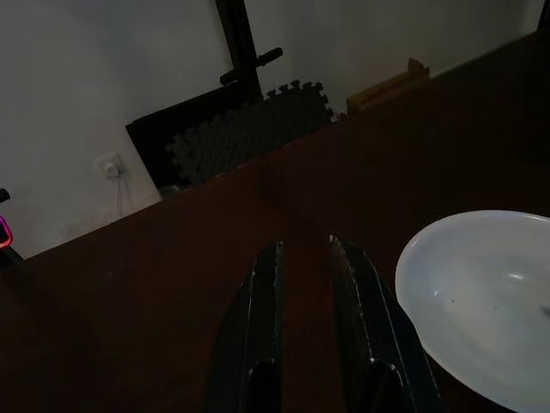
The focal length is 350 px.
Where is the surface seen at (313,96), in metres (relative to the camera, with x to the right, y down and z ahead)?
(0.118, -0.351, 1.135)

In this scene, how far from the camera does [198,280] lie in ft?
1.08

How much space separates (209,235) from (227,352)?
314 millimetres

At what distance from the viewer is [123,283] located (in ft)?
1.14

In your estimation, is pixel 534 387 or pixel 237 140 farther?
pixel 237 140

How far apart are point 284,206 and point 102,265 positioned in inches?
8.09

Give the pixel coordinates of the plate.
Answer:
[481, 293]

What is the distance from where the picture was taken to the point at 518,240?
27.2 centimetres

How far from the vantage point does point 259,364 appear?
6.5cm

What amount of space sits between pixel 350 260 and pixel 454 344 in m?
0.19

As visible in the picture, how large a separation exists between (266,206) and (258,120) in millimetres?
740

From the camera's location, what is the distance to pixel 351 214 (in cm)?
36.0

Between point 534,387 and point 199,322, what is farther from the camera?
point 199,322

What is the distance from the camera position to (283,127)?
1.11 m

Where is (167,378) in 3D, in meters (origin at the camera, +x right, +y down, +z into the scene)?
(-0.082, 0.129, 0.260)

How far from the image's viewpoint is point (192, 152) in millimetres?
1036

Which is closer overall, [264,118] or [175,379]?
[175,379]

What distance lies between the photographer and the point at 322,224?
357 millimetres
